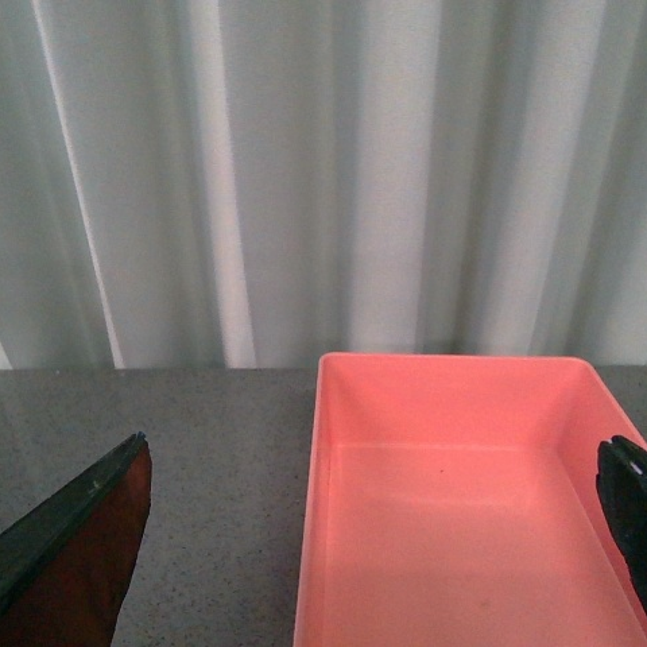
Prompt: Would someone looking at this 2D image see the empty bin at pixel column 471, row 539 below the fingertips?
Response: yes

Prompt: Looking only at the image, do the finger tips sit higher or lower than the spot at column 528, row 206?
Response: lower

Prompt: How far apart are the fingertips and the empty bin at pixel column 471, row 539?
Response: 38.8 centimetres

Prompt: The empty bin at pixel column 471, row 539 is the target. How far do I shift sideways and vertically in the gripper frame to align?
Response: right by 11.5 centimetres; down by 29.9 centimetres

